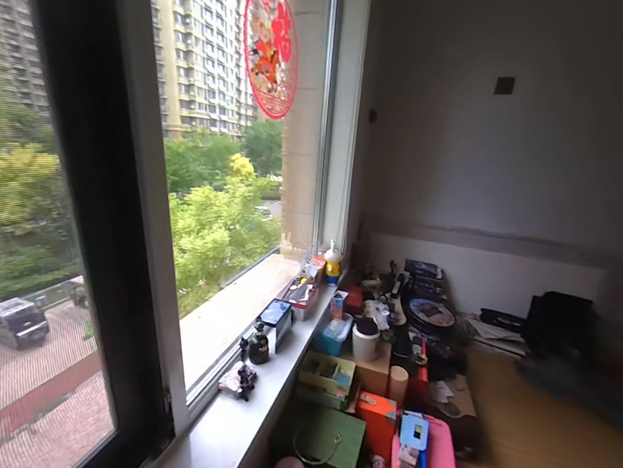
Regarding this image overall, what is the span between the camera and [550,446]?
151.5 cm

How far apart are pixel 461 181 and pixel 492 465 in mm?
1289

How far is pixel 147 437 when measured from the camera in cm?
57.5

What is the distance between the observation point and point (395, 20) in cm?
155.9

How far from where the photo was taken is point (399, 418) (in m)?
1.004

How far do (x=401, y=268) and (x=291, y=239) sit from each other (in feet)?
2.666

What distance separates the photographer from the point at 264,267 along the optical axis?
139.3cm

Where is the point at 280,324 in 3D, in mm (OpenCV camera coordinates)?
(-101, 294, 902)

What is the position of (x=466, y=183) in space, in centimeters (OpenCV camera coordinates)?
(86.8, -28.2, 155.7)

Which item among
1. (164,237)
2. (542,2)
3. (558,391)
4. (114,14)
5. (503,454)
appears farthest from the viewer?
(558,391)

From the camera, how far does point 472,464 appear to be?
1.007m

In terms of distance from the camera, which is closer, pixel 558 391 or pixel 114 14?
pixel 114 14

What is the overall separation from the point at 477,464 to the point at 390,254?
1.119 m

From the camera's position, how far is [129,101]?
415 mm

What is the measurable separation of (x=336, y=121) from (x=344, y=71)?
0.211m

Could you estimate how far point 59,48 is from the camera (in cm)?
35.7

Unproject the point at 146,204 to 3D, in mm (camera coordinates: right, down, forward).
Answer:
(-275, -49, 464)

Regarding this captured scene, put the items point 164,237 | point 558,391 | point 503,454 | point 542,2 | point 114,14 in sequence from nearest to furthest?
point 114,14 → point 164,237 → point 542,2 → point 503,454 → point 558,391

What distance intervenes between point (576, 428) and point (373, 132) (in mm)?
1980

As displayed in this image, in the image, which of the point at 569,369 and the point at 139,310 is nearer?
the point at 139,310

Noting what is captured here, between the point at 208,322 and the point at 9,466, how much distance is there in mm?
555

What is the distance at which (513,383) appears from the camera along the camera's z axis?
159.4 cm

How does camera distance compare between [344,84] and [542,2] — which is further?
[344,84]
